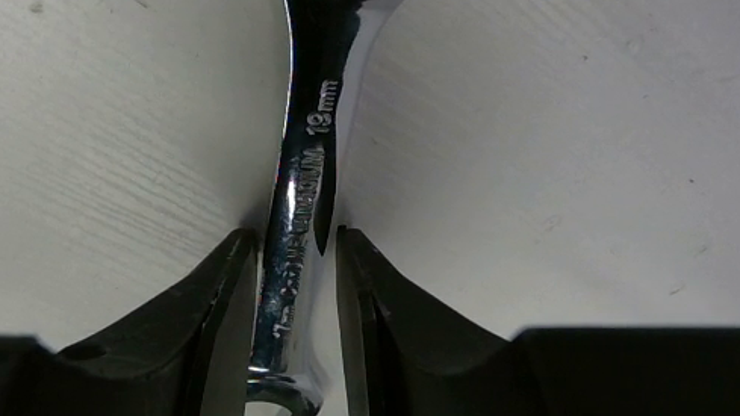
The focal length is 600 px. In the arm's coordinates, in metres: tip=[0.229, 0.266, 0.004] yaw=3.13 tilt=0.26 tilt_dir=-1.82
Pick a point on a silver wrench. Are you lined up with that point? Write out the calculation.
Silver wrench: pixel (323, 99)
Going straight down, the gripper lands at: (294, 239)
Gap right in the image: about 0.007 m
Gap up in the image: about 0.041 m
Image right, in the arm's axes = (cos(yaw), sin(yaw)) = (cos(3.13), sin(3.13)) = (-1.000, 0.012)
Image up, in the arm's axes = (-sin(yaw), cos(yaw)) = (-0.012, -1.000)
Move = gap right * image right + gap up * image up = 0.007 * (-1.000, 0.012) + 0.041 * (-0.012, -1.000) = (-0.007, -0.041) m
New position = tip + move = (0.229, 0.266) + (-0.007, -0.041) = (0.222, 0.225) m
Length of the move = sqrt((-0.007)^2 + (-0.041)^2) = 0.042 m
Lined up (within 0.02 m)? 0.042 >= 0.02, so no
